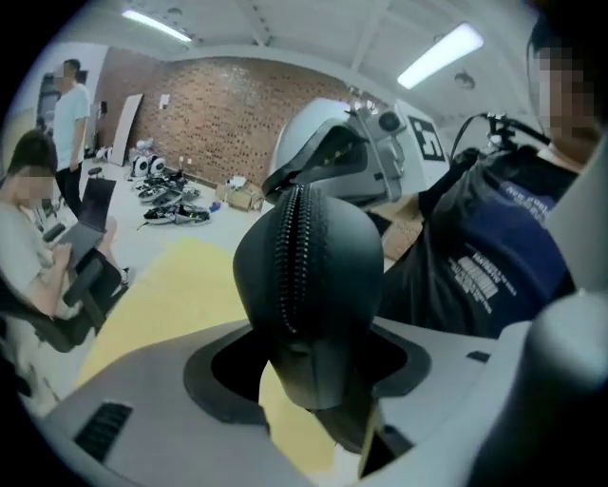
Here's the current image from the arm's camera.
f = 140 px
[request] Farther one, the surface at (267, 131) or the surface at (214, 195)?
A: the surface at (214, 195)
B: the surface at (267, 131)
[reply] A
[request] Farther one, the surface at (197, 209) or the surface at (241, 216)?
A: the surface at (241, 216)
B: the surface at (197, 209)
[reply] A
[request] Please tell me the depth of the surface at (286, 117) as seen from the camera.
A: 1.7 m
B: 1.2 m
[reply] A
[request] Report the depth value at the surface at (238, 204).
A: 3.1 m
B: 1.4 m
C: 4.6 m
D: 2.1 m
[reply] D
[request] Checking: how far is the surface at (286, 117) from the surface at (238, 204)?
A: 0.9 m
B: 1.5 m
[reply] B
